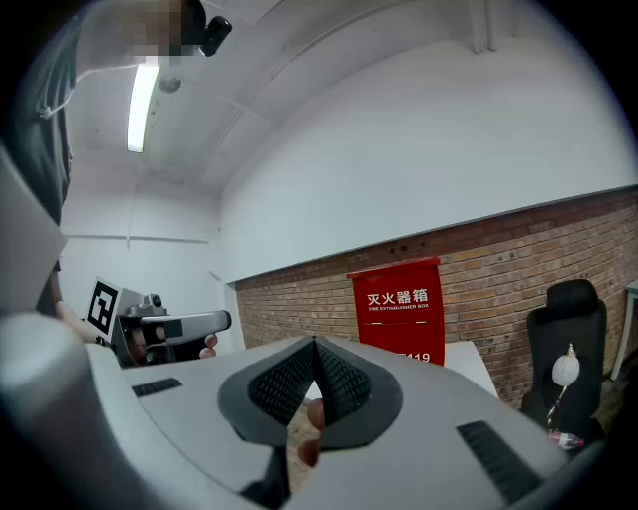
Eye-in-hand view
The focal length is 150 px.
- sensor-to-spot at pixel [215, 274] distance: 2.25 m
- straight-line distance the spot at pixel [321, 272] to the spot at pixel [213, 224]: 2.26 m
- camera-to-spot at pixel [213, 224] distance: 2.32 m
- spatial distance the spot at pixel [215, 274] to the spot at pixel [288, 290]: 1.60 m
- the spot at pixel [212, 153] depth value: 1.64 m
